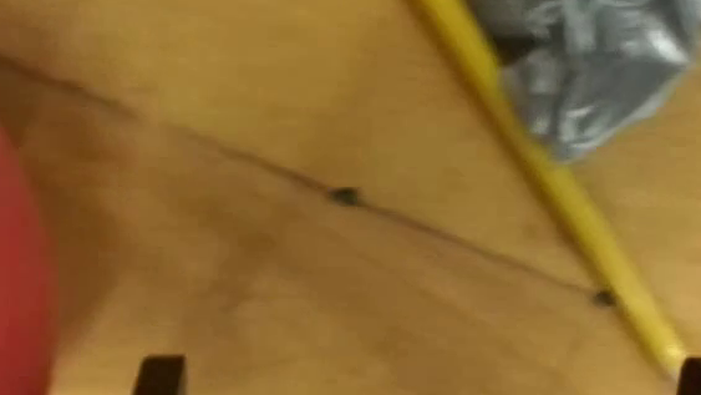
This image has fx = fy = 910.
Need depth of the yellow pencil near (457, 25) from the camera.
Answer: 18.7 cm
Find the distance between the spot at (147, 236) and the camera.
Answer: 19.1 cm
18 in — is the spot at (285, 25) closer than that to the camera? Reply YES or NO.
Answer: YES
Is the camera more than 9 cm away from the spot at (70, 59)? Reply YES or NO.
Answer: YES
